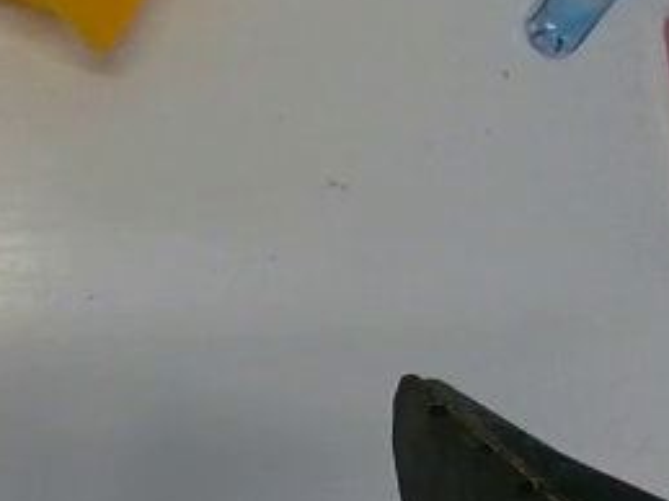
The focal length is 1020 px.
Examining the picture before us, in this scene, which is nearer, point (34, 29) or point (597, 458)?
point (34, 29)

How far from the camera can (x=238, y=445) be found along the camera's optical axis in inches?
13.52

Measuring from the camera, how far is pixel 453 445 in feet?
0.403

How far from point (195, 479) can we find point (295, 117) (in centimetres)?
12.9

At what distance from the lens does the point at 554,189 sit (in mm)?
390

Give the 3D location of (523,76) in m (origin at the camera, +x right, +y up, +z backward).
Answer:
(0.067, 0.063, -0.389)

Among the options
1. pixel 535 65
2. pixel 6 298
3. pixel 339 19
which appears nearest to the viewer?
pixel 6 298

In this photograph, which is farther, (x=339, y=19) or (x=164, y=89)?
(x=339, y=19)

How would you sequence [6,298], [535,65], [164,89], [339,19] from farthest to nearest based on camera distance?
[535,65] > [339,19] > [164,89] > [6,298]

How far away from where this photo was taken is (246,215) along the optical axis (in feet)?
1.148

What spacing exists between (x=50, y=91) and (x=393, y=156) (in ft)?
0.402

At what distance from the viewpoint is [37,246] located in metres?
0.325

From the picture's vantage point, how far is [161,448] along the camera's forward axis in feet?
1.097

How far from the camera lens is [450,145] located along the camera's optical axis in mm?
377

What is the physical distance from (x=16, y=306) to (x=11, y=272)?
0.011 meters

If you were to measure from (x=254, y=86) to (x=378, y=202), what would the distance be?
0.060 m

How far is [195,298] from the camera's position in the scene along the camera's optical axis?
342 millimetres

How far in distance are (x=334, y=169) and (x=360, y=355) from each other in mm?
66

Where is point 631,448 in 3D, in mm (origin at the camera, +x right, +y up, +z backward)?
(106, -73, -392)

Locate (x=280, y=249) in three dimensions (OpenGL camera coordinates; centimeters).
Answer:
(-1.9, 0.0, -35.3)

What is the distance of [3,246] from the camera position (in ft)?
1.055

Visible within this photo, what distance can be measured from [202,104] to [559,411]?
169 mm
